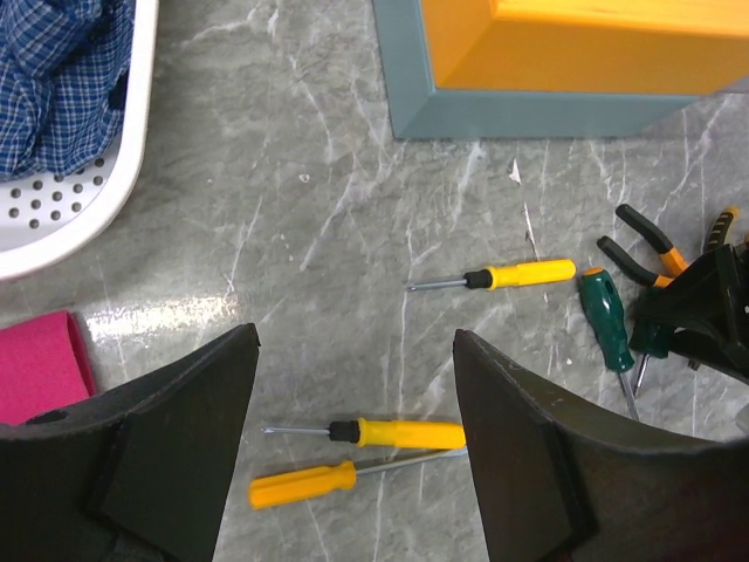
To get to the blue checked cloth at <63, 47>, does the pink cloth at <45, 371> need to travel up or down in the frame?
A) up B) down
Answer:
A
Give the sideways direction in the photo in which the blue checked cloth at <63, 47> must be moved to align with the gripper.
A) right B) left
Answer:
A
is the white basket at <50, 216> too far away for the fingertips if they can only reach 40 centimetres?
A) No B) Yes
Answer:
A
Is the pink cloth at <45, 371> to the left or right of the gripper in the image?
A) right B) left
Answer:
B
